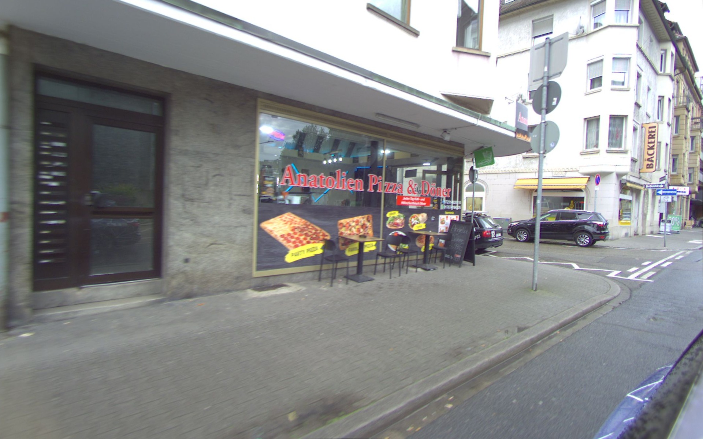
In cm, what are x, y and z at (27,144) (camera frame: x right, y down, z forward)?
(-338, -73, 385)

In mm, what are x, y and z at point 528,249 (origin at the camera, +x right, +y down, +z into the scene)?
(7194, 1302, 14366)

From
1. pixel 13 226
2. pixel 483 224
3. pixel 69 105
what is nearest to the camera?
pixel 13 226

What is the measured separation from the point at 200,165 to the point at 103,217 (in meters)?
1.35

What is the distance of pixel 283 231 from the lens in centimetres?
598

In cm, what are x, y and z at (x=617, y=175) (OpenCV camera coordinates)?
(1458, -205, 1959)

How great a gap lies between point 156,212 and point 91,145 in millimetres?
1086

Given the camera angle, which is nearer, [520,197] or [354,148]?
[354,148]

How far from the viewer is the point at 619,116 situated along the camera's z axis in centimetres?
1974

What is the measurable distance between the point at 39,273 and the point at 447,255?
24.7ft

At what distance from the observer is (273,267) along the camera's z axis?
5.83 metres

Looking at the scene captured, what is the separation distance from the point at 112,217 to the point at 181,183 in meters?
0.92

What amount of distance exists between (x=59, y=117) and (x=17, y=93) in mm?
537

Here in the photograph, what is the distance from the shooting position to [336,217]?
6.63m

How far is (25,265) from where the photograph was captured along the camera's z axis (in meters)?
3.87

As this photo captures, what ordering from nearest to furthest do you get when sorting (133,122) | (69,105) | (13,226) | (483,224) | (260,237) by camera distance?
1. (13,226)
2. (69,105)
3. (133,122)
4. (260,237)
5. (483,224)

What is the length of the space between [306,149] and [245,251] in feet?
20.8

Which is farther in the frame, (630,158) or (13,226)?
(630,158)

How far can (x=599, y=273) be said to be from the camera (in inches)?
370

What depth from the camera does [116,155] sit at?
4.69 meters

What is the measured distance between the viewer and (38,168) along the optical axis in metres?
3.94

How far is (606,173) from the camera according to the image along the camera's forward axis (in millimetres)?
19778

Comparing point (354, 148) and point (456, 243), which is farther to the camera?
point (354, 148)
